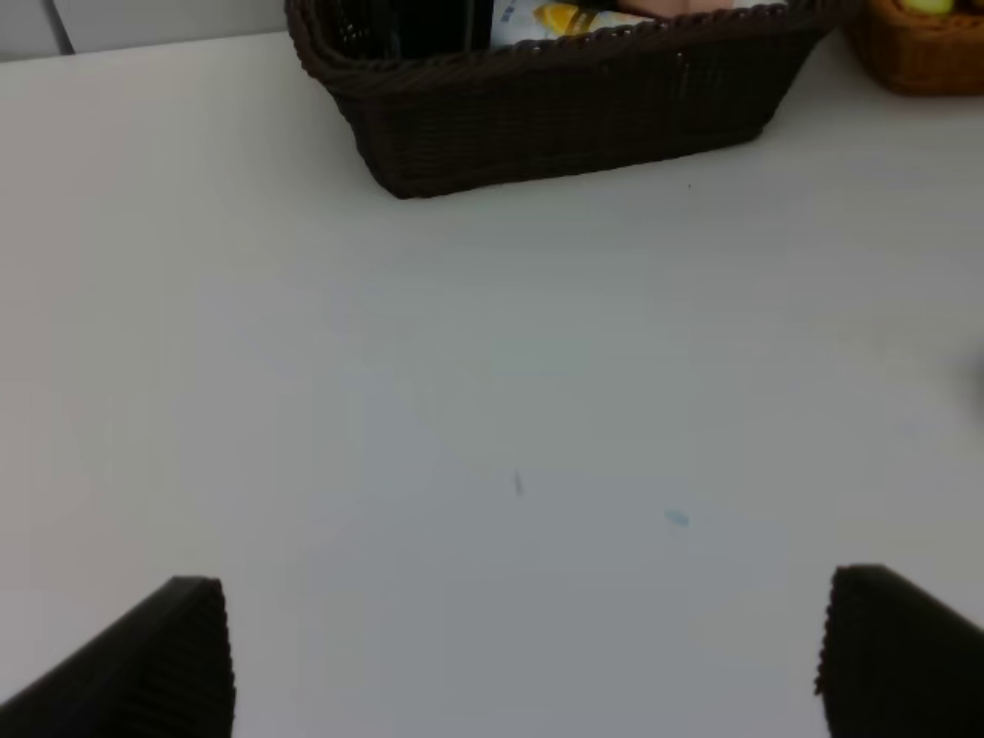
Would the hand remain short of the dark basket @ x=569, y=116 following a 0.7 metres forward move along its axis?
No
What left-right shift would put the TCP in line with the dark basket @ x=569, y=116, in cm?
3.7 centimetres right
